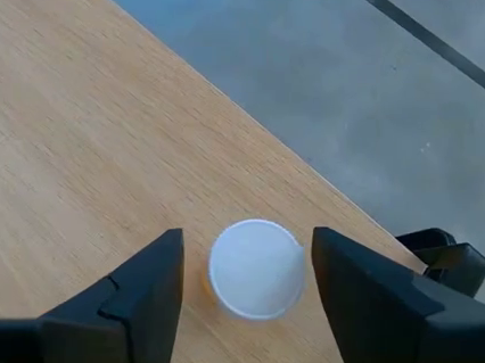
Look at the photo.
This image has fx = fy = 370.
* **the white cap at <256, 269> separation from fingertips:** 14 mm
